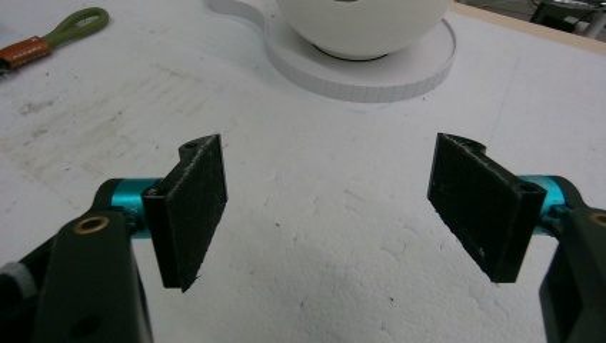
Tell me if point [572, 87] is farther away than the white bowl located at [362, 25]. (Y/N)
Y
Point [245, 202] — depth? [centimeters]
17.8 centimeters
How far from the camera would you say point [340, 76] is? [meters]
0.232 meters
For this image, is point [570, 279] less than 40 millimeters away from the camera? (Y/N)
N
